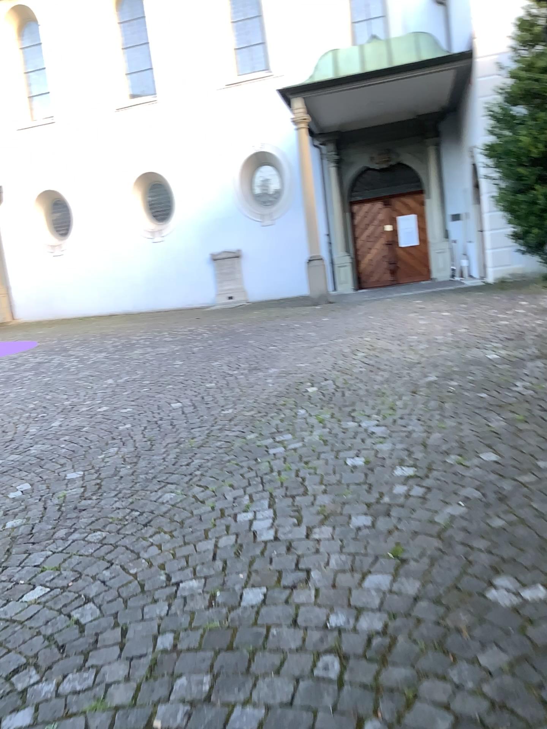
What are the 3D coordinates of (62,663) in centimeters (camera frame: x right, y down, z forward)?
(-68, 100, 197)

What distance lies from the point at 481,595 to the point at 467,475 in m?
0.98

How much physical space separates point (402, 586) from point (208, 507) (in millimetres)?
1205

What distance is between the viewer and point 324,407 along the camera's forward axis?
4.50 metres

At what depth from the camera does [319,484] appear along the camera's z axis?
10.1ft

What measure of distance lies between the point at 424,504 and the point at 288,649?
1069mm

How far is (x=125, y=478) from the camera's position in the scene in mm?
3672

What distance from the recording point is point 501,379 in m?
4.47

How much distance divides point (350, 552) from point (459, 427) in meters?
1.52

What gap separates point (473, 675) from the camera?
165 cm

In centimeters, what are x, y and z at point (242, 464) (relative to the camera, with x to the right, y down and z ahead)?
(-18, 63, 356)

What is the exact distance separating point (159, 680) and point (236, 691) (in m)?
0.26

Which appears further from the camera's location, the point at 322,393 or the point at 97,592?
the point at 322,393

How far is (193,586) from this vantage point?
2.29 meters

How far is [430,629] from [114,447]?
303 cm

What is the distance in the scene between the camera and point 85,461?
4152mm

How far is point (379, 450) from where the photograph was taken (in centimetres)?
343

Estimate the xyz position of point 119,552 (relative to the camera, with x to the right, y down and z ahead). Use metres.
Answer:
(-0.68, 0.87, 2.69)

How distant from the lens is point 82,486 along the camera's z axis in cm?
364
